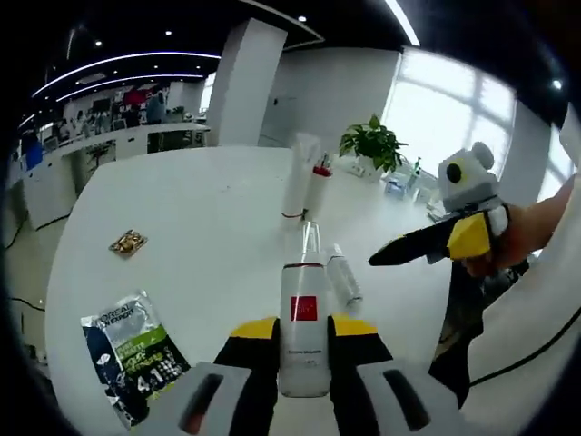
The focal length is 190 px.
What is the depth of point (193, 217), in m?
0.347
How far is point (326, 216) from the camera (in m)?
0.484
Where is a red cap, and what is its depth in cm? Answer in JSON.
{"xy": [321, 169], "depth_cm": 34.7}
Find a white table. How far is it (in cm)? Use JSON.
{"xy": [200, 209], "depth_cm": 37.7}
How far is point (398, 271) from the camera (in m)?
0.355
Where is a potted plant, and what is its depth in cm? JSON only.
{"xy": [372, 141], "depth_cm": 91.2}
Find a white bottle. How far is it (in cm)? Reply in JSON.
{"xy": [304, 313], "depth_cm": 9.8}
